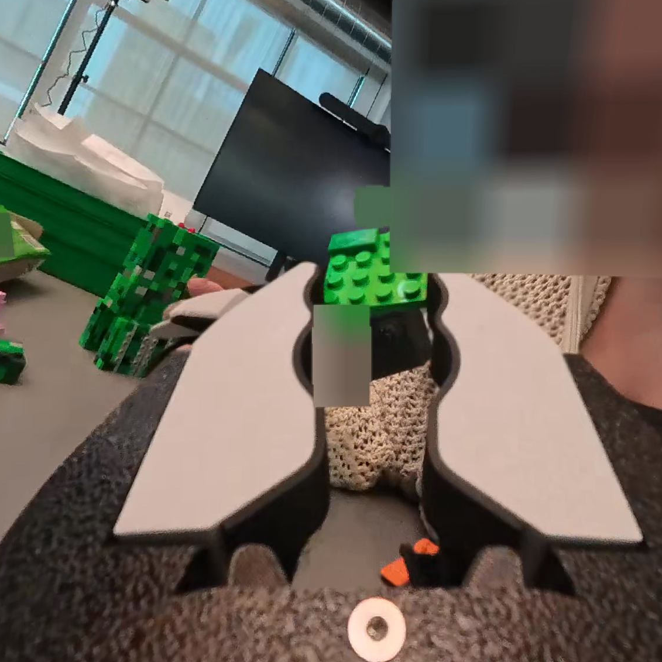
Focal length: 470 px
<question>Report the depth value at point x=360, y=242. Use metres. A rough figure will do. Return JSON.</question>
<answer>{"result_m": 0.14}</answer>
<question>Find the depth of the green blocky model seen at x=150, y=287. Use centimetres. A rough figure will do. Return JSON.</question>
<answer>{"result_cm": 46}</answer>
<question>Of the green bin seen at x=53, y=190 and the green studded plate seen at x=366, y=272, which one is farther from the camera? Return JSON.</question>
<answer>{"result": "green bin"}</answer>
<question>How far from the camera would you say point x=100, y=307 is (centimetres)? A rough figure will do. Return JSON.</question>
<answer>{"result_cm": 48}</answer>
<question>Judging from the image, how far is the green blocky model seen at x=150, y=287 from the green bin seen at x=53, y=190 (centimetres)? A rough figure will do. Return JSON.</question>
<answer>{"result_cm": 35}</answer>
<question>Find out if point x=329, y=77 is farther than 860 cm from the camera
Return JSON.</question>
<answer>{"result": false}</answer>
